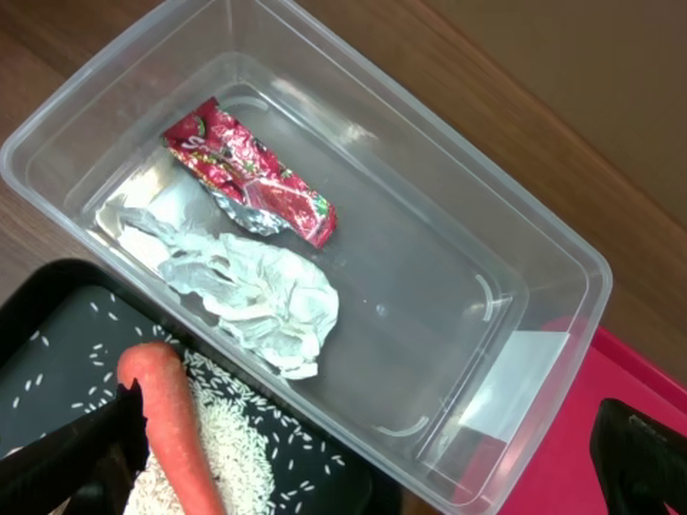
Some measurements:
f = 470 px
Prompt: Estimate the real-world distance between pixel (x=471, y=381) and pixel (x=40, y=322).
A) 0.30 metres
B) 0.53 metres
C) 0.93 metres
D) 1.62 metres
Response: A) 0.30 metres

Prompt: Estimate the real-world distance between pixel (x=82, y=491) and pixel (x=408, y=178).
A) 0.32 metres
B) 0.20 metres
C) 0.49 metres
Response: A) 0.32 metres

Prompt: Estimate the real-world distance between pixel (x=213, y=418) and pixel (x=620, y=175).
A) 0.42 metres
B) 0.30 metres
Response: A) 0.42 metres

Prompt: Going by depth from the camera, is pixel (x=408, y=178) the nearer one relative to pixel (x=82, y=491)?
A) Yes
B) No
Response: B) No

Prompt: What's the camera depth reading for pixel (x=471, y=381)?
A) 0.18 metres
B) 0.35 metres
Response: B) 0.35 metres

